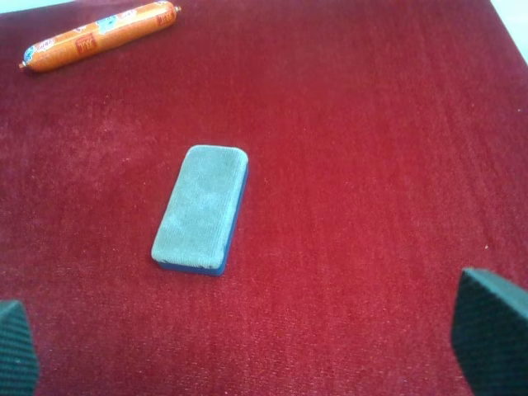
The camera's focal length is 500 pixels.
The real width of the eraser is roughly 6 centimeters.
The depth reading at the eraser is 40 centimeters.
